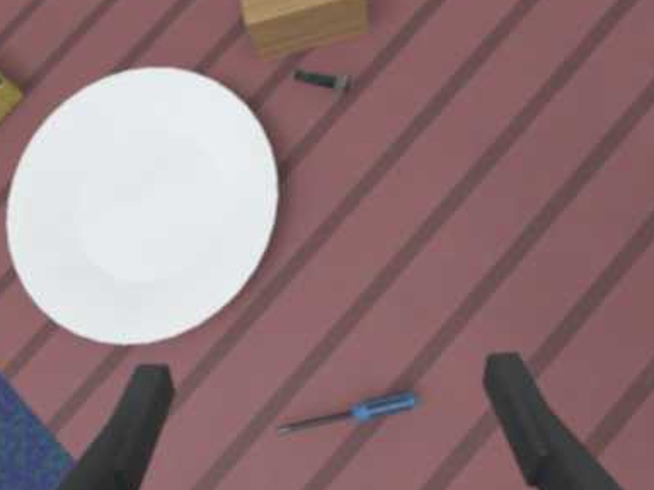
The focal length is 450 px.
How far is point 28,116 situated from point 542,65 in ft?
1.42

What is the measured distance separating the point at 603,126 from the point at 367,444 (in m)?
0.29

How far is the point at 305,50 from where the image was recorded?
1.236ft

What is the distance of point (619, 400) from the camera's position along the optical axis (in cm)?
29.6

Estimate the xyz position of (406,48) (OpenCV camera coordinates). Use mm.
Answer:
(64, -159, 365)

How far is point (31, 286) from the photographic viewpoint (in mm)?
350

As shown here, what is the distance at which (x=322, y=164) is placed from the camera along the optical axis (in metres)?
0.36

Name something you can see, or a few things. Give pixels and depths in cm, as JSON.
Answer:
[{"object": "bolt", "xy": [324, 80], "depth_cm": 35.6}, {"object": "screwdriver", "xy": [363, 410], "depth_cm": 30.5}, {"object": "plate", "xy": [142, 205], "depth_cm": 36.6}]

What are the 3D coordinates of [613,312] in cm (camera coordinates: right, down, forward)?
(19.8, 4.7, 30.7)

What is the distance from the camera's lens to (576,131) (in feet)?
1.09

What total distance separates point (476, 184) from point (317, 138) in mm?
128

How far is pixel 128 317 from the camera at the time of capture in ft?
1.11

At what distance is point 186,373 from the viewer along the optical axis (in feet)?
1.11

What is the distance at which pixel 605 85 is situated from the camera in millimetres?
337
